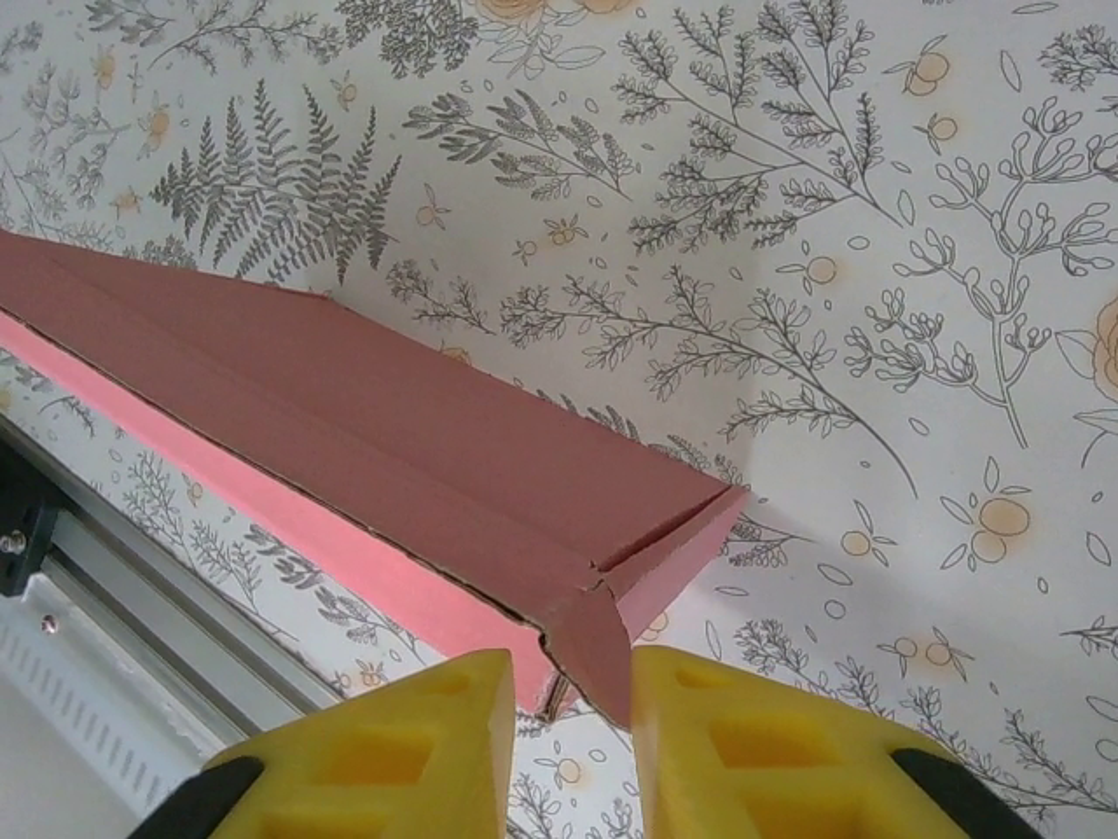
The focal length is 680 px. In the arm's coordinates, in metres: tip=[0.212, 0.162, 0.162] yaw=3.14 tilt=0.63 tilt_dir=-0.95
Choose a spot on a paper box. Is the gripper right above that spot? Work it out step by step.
Paper box: at (479, 511)
Where the gripper would land: (593, 663)
Error right in the image ≈ -0.026 m
Error up in the image ≈ 0.021 m
Image right, in the arm's axes = (cos(yaw), sin(yaw)) = (cos(3.14), sin(3.14)) = (-1.000, 0.002)
Image up, in the arm's axes = (-sin(yaw), cos(yaw)) = (-0.002, -1.000)
Move = error right · image right + error up · image up = -0.026 · (-1.000, 0.002) + 0.021 · (-0.002, -1.000) = (0.026, -0.021) m
New position = tip + move = (0.212, 0.162) + (0.026, -0.021) = (0.238, 0.141) m
Length of the move = √(0.026² + (-0.021)²) = 0.033 m
Lined up (within 0.02 m)? 0.033 ≥ 0.02, so no
